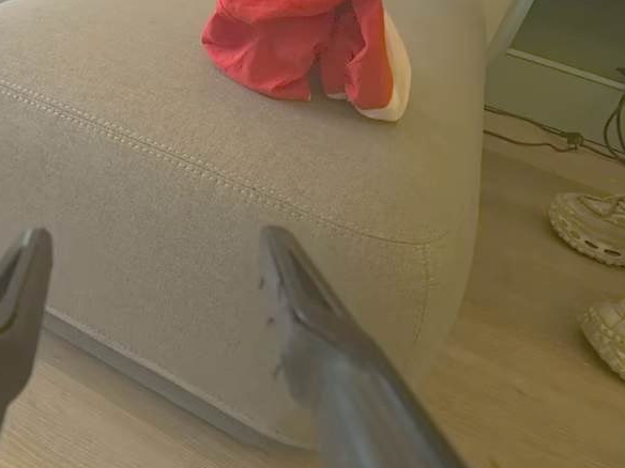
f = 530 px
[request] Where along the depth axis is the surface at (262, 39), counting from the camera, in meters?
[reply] 0.420 meters.
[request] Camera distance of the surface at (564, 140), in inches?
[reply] 64.5 inches.
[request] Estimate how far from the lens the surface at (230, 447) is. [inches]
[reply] 23.8 inches.
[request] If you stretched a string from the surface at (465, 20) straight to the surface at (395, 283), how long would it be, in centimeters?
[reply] 58.0 centimeters.
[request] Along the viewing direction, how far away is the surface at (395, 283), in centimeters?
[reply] 41.5 centimeters.
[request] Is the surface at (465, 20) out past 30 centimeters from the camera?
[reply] Yes.
